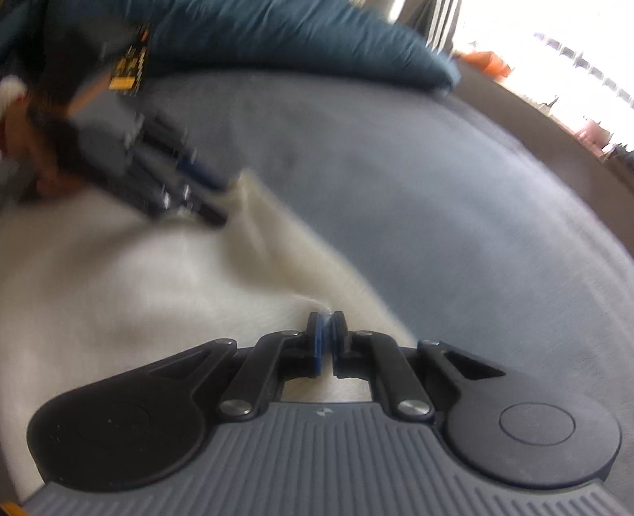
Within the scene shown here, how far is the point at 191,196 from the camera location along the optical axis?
244mm

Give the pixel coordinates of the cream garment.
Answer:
[116, 280]

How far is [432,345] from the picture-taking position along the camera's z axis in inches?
3.48

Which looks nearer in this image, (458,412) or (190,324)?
(458,412)

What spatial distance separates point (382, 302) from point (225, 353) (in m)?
0.196

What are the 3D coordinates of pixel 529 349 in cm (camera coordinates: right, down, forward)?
(22.0, 9.3, 24.5)

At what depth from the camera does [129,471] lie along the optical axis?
3.6 centimetres

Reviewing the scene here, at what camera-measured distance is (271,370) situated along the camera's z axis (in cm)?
7.7

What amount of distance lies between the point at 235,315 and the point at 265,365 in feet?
0.450

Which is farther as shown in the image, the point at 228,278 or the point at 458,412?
the point at 228,278

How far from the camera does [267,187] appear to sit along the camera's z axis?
0.343 meters

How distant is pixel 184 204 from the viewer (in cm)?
23.9

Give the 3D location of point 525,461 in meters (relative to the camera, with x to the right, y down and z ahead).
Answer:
(0.039, 0.038, 0.036)

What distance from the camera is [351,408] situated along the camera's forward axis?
0.060 m

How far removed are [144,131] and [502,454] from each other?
30.9 cm

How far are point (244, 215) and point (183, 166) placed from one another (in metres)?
0.078

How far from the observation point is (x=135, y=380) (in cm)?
6.2

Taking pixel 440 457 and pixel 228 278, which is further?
pixel 228 278
